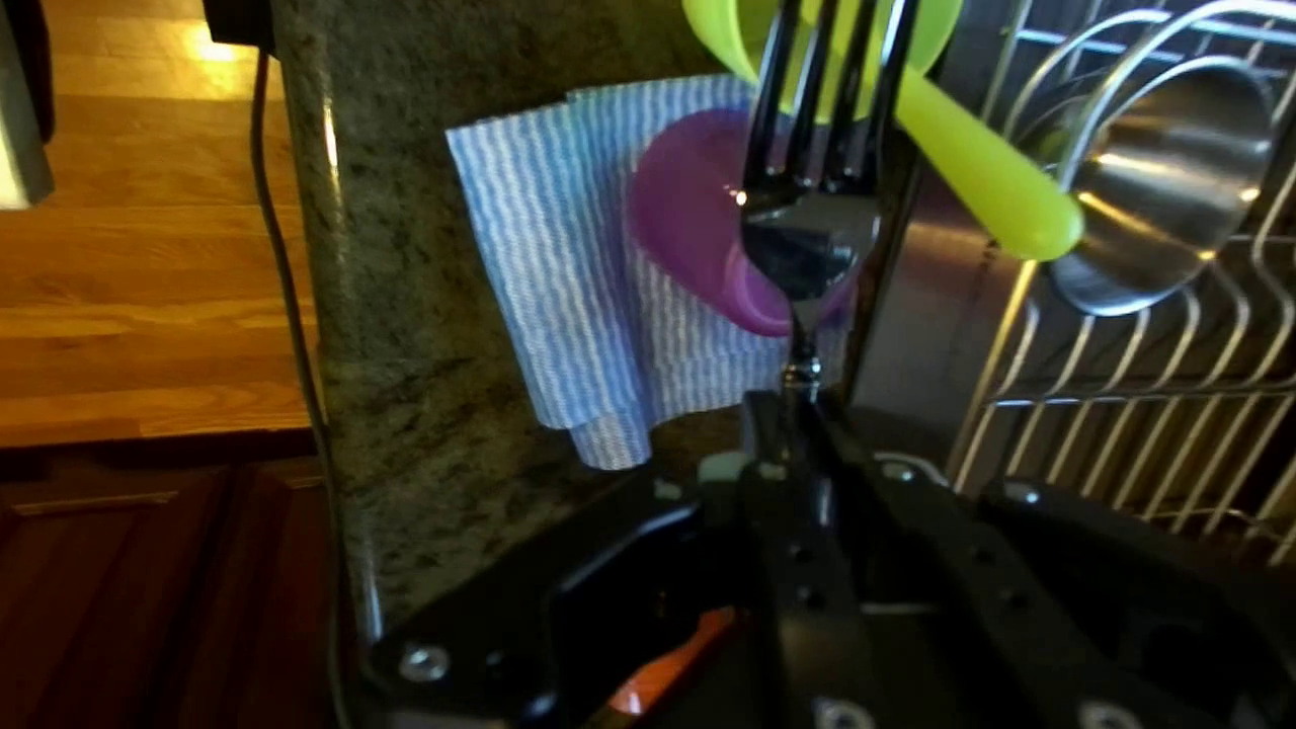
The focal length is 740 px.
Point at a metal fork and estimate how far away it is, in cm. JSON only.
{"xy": [812, 219], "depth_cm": 16.0}
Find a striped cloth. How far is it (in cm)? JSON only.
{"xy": [632, 357], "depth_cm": 33.4}
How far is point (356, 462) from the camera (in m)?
0.348
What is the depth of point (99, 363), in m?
1.224
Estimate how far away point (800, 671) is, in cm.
7.5
